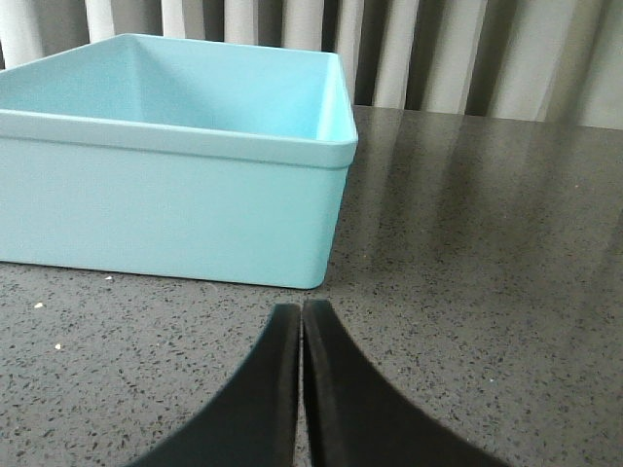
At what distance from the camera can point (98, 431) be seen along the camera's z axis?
210mm

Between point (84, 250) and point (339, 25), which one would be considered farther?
point (339, 25)

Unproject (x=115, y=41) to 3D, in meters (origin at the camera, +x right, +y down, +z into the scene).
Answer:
(-0.205, -0.177, 0.500)

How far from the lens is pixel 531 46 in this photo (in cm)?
71.1

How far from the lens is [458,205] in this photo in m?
0.447

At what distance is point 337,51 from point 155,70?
0.309 meters

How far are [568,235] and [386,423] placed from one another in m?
0.396

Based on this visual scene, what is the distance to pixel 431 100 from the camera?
30.17 inches

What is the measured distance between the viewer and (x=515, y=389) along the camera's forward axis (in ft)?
0.824

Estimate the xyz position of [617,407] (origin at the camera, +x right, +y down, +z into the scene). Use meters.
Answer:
(0.157, 0.100, 0.246)

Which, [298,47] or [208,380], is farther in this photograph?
[298,47]

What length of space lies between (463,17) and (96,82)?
511 mm

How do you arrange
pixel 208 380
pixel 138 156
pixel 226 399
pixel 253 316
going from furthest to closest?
pixel 253 316 > pixel 138 156 > pixel 208 380 > pixel 226 399

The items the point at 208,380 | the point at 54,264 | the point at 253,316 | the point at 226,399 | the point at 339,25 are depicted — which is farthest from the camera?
the point at 339,25

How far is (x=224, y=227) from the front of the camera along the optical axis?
0.926ft

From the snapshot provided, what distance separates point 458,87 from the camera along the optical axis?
74.9 centimetres

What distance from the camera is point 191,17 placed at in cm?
73.0

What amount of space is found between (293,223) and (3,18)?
71.3 cm

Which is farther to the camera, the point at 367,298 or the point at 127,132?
the point at 367,298

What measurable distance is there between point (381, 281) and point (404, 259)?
38 mm

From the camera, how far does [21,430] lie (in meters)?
0.207

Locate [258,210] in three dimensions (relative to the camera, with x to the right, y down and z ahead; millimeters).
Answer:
(-31, -1, 275)

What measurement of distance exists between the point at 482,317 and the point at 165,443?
0.271 meters
